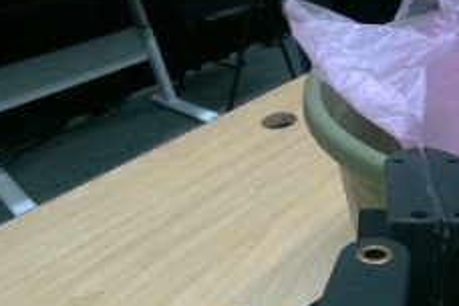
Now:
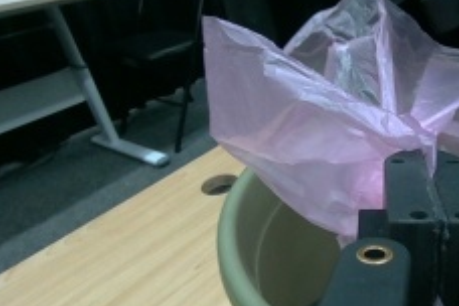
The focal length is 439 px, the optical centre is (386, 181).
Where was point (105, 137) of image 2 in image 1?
[164, 96]
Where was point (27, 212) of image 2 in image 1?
[93, 160]
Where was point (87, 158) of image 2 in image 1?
[147, 114]
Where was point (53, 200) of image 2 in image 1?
[116, 151]
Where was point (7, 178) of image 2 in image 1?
[76, 129]
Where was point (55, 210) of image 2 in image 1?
[117, 160]
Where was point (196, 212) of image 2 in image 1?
[257, 142]
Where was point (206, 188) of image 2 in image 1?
[265, 123]
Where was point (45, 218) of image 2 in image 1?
[109, 166]
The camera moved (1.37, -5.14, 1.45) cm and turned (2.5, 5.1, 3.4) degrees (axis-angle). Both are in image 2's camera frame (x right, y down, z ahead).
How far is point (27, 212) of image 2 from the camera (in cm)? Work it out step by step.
Same point in image 1: (93, 160)
Lens distortion: too large to triangulate
Depth by eye ≈ 162.8 cm
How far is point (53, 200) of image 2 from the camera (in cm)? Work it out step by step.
Same point in image 1: (116, 151)
Lens distortion: too large to triangulate
Depth by eye ≈ 168.5 cm
